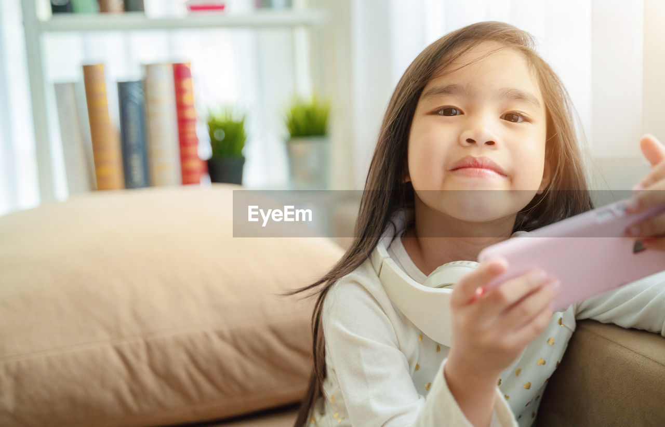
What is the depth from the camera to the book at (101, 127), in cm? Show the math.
Edge pixels: (95, 64), (111, 189)
True size across the view ≈ 38.3 cm
Apparent size = √((111 - 95)² + (189 - 64)²) = 126 px
Focal length ≈ 580 px
Distance from the camera = focal length × true size / apparent size = 580 × 38.3 / 126 = 176.3 cm
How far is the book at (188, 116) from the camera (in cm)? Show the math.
Edge pixels: (184, 62), (194, 184)
True size across the view ≈ 37.8 cm
Apparent size = √((194 - 184)² + (184 - 62)²) = 122 px
Distance from the camera = focal length × true size / apparent size = 580 × 37.8 / 122 = 179.7 cm
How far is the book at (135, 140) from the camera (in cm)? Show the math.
Edge pixels: (130, 81), (137, 187)
True size across the view ≈ 32.7 cm
Apparent size = √((137 - 130)² + (187 - 81)²) = 106 px
Distance from the camera = focal length × true size / apparent size = 580 × 32.7 / 106 = 178.9 cm
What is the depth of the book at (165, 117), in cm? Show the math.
Edge pixels: (157, 63), (166, 186)
True size across the view ≈ 37.5 cm
Apparent size = √((166 - 157)² + (186 - 63)²) = 123 px
Distance from the camera = focal length × true size / apparent size = 580 × 37.5 / 123 = 176.8 cm
